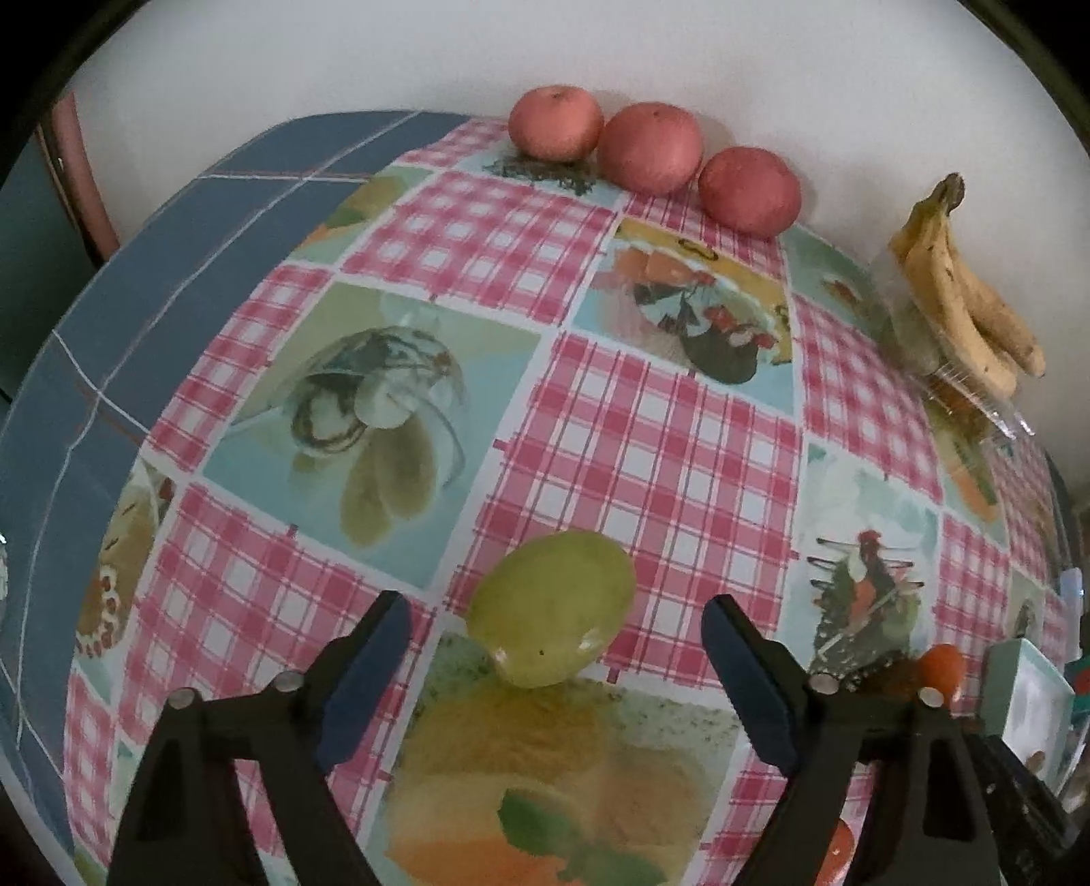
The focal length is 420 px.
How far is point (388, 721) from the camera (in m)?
0.11
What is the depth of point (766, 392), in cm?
17.9
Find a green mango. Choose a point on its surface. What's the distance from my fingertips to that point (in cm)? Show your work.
Where the fingertips would meet: pixel (551, 588), depth ≈ 13.1 cm
Green mango: pixel (554, 607), depth ≈ 10.2 cm
Forward = object depth - fingertip depth = 10.2 - 13.1 = -2.9 cm
Right of the fingertips ≈ 0.1 cm
Down from the fingertips ≈ -0.3 cm
Straight-line distance = √(forward² + right² + down²) = √((-2.9)² + 0.1² + (-0.3)²) = 2.9 cm
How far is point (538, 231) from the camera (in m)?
0.20
